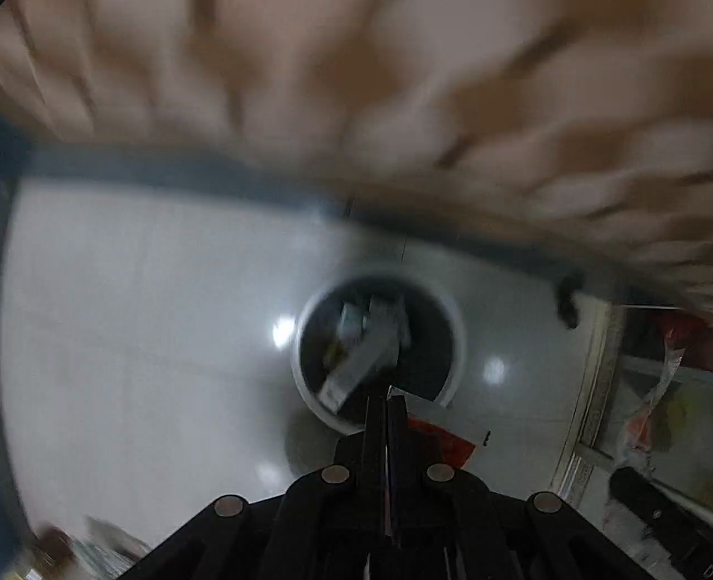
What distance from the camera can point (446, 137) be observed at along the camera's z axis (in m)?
0.149

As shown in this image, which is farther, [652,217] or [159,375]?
[159,375]

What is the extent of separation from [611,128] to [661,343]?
89.0cm

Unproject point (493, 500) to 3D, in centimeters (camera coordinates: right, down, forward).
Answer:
(3.1, 4.9, 6.4)

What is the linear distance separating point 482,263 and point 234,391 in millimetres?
630

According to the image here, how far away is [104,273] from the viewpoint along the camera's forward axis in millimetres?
661

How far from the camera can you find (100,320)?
2.161ft

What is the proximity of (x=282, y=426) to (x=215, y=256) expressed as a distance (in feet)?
1.310

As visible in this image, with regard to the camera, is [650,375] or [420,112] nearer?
[420,112]

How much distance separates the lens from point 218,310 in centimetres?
69.4

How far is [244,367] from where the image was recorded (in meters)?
0.698

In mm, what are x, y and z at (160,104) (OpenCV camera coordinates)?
(-108, -102, 143)

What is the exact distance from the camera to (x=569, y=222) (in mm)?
200

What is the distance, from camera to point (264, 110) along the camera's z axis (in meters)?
0.147

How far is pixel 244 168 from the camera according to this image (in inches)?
8.50

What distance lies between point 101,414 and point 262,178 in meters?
0.823

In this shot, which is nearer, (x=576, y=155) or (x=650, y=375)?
(x=576, y=155)

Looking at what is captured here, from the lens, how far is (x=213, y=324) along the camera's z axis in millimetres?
692

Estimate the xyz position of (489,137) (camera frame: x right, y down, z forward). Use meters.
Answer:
(0.061, -0.073, 0.140)

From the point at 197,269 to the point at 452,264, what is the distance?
0.565m

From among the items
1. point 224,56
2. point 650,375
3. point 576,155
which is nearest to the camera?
point 224,56

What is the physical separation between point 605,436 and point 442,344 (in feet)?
2.203

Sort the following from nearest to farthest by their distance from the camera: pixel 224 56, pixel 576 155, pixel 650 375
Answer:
pixel 224 56 → pixel 576 155 → pixel 650 375
